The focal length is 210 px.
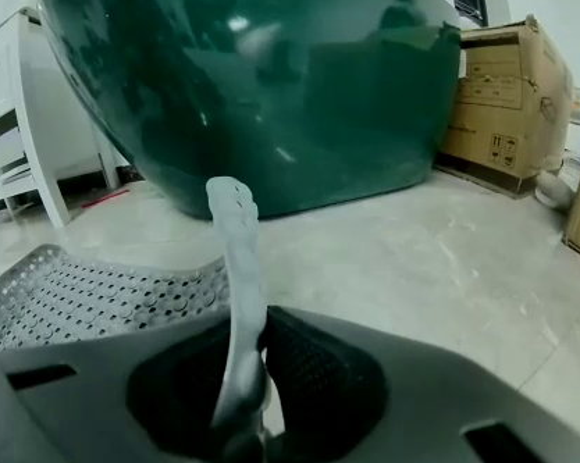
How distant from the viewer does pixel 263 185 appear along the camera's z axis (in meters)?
0.410

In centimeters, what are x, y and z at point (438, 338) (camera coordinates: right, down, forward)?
(18.1, 13.3, 22.4)

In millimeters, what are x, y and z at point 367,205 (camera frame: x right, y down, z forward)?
(199, -64, 524)

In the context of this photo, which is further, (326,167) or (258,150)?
(326,167)

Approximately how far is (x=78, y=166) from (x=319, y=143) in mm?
1161

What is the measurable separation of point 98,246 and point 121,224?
0.365 ft

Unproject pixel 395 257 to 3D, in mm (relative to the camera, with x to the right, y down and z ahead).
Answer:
(182, 48, 353)

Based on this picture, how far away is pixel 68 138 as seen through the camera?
48.9 centimetres

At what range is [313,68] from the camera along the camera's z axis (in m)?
0.275

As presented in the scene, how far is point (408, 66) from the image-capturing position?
326mm

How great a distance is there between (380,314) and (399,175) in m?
0.414

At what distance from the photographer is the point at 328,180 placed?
1.495 feet

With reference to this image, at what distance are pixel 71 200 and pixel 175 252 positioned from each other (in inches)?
34.15

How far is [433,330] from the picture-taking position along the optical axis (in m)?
0.234

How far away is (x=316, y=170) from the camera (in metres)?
0.426

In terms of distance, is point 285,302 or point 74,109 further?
point 74,109

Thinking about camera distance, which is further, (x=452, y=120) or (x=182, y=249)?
(x=452, y=120)

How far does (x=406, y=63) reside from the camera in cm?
32.1

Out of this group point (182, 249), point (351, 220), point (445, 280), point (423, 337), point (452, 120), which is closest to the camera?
point (423, 337)

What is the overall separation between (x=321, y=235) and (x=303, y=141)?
186 millimetres

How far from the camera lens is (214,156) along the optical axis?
0.339 m

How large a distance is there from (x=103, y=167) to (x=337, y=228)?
106.5 cm

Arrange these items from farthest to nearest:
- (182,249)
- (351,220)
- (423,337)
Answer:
(351,220) → (182,249) → (423,337)
